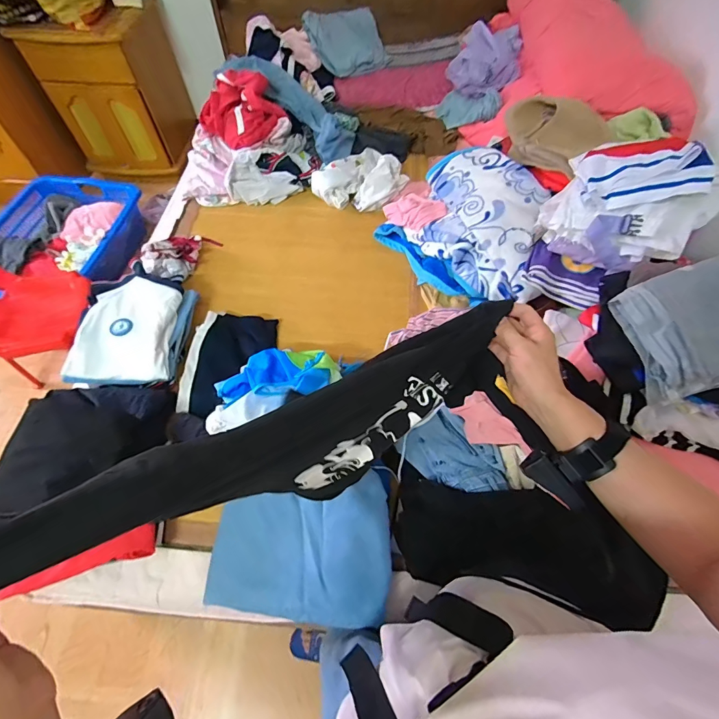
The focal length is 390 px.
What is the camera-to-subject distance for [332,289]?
1.06 meters

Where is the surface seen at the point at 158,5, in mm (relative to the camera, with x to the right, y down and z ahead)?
(-885, -1560, 1701)

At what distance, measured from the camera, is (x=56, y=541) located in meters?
0.26

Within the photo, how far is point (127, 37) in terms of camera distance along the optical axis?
4.934 feet

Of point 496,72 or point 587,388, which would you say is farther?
point 496,72

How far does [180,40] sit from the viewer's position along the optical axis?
1793mm

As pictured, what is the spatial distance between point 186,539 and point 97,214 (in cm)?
155.5

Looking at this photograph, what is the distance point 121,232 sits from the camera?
1.63m

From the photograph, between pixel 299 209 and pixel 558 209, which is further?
pixel 299 209

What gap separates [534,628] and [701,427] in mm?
550

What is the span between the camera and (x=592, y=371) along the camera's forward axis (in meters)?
0.73

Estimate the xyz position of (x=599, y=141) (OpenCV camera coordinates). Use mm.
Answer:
(638, -580, 1010)

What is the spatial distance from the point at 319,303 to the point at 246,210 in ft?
1.49

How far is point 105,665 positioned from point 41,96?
2198mm

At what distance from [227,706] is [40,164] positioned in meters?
2.28

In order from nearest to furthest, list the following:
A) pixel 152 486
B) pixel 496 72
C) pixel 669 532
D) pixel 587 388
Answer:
pixel 152 486 → pixel 669 532 → pixel 587 388 → pixel 496 72

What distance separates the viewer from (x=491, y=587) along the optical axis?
427mm

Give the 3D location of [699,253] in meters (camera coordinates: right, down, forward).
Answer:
(1.016, -0.316, 1.134)

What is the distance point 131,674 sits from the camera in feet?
3.57

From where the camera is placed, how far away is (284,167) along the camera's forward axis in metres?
1.25

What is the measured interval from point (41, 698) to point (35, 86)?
7.592 ft

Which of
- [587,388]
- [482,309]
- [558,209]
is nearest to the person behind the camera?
[482,309]

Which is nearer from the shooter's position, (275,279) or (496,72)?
(275,279)
